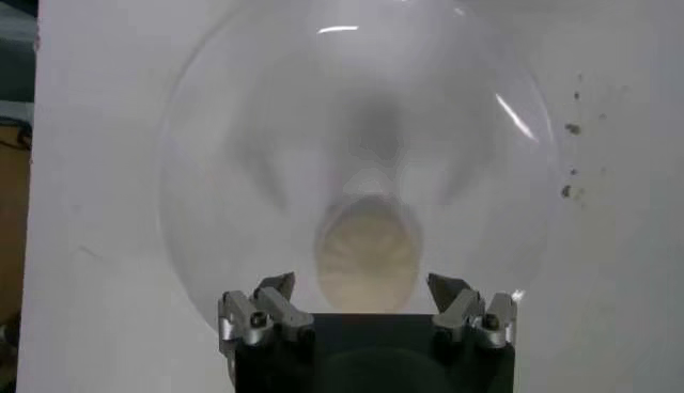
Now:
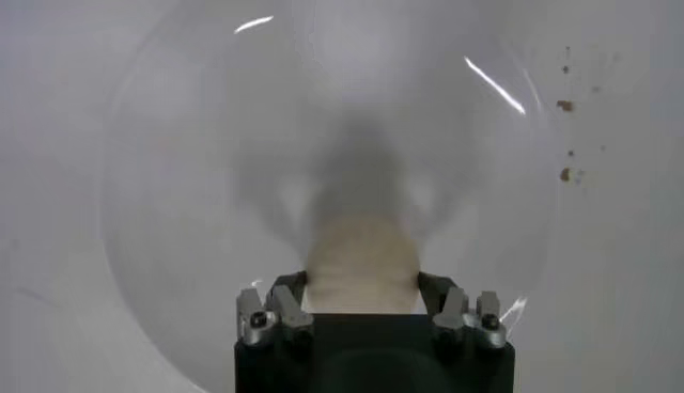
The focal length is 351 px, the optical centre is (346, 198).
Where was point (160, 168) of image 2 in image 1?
[208, 150]
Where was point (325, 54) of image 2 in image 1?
[362, 63]
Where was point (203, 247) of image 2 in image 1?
[238, 223]
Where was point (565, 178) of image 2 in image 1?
[566, 195]
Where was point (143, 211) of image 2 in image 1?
[190, 187]
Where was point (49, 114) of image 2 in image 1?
[115, 94]
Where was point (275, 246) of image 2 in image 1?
[301, 229]
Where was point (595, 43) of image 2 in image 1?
[606, 74]
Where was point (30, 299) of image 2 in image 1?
[84, 254]
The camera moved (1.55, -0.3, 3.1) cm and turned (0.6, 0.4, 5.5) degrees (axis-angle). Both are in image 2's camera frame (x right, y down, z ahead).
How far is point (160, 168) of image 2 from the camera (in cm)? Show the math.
Match in image 1: (208, 150)
Lens distortion: small
Without the rotation = (208, 150) rotated by (-0.6, -0.4, -5.5) degrees = (202, 167)
Parallax in x = 202 - 160 = 42 px
Pixels from centre = 202 - 346 = -144 px
Depth = (focal length * move right - pixels from centre * move ahead) / parallax = (351 * 1.55 - (-144) * 3.1) / 42 = (544.05 - (-446.4)) / 42 = 990.45 / 42 = 23.6 cm
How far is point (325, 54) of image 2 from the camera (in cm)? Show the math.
Match in image 1: (362, 63)
Lens distortion: small
Without the rotation = (362, 63) rotated by (-0.6, -0.4, -5.5) degrees = (347, 66)
Parallax in x = 347 - 325 = 22 px
Pixels from centre = 347 - 346 = 1 px
Depth = (focal length * move right - pixels from centre * move ahead) / parallax = (351 * 1.55 - 1 * 3.1) / 22 = (544.05 - 3.1) / 22 = 540.95 / 22 = 24.6 cm
